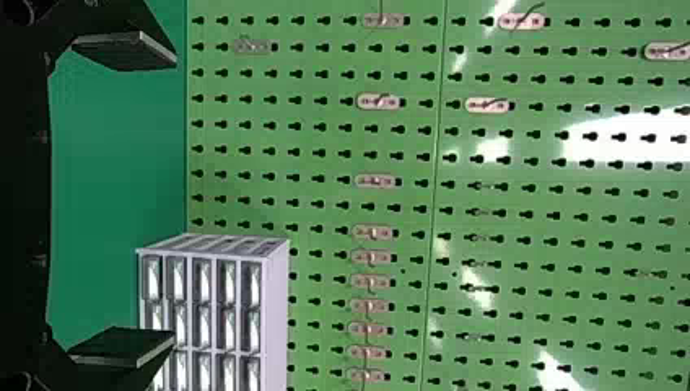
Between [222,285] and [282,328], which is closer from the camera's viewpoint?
[222,285]

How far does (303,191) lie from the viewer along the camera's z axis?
698 mm

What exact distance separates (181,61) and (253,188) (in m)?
0.28

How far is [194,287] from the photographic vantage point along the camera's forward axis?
0.57m

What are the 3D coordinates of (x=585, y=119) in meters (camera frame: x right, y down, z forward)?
(0.440, -0.143, 0.636)

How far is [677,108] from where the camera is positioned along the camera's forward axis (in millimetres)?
638

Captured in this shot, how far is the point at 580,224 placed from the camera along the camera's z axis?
654mm

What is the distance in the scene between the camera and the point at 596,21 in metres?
0.64

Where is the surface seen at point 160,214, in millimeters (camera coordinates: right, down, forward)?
(-338, 30, 642)

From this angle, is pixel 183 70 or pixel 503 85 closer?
pixel 503 85

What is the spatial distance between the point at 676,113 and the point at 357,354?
76.0cm

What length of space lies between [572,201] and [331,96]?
19.45 inches

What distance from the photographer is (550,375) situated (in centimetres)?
68.8

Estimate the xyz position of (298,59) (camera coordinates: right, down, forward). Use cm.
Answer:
(-8.8, -26.6, 67.4)

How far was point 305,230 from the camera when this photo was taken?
705 millimetres

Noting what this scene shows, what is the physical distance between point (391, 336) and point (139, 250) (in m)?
0.49

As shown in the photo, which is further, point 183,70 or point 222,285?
point 183,70

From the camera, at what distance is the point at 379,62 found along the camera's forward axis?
2.167 ft

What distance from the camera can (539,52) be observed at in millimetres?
654

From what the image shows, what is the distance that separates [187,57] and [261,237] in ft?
1.26

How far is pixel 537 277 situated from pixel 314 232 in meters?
0.44
